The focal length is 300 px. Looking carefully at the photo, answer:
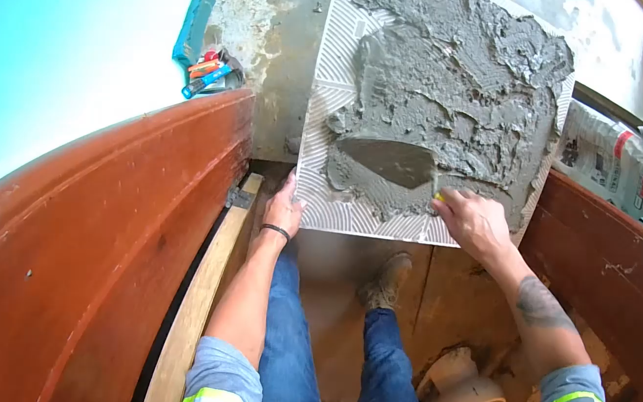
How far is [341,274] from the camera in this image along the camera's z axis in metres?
1.184

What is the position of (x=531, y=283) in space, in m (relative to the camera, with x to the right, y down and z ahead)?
(0.290, 0.112, 0.332)

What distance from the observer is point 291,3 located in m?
0.714

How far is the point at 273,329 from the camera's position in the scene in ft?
1.764

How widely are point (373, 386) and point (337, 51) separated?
28.84 inches

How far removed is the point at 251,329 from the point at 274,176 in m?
0.669

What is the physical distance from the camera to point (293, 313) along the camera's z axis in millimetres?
590

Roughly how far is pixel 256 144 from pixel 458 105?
1.878 ft

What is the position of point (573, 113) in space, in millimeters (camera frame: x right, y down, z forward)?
(662, -255, 569)

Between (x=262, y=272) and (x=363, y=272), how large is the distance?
2.467 feet

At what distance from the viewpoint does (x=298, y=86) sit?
81.8 centimetres

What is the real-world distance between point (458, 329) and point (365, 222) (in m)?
1.079

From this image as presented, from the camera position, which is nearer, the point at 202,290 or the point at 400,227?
the point at 202,290

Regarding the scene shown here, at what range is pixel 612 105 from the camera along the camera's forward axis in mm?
497

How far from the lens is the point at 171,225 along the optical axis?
34.8 centimetres

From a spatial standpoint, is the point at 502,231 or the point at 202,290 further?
the point at 202,290

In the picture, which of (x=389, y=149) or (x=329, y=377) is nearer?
(x=389, y=149)

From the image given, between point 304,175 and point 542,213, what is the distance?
0.601 meters

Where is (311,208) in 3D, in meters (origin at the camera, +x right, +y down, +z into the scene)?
(-0.021, 0.015, 0.611)

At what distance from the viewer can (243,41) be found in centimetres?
75.5

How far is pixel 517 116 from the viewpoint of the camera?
0.530 metres
